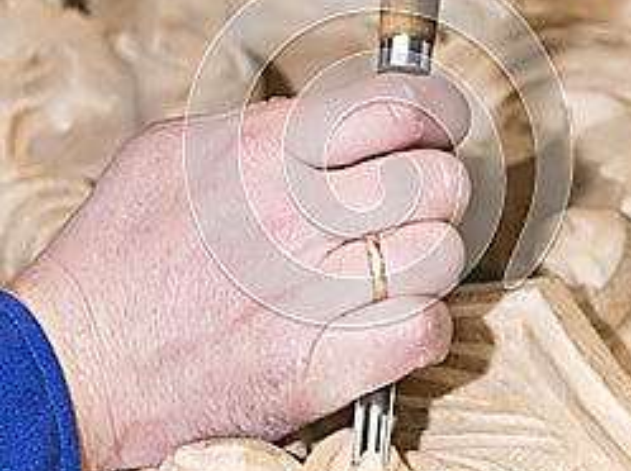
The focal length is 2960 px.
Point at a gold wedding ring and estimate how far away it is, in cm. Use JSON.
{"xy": [376, 267], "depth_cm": 85.5}
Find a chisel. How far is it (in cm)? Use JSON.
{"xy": [399, 29], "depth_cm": 88.1}
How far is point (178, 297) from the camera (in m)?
0.89
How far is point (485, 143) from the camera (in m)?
0.99
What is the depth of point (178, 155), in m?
0.91
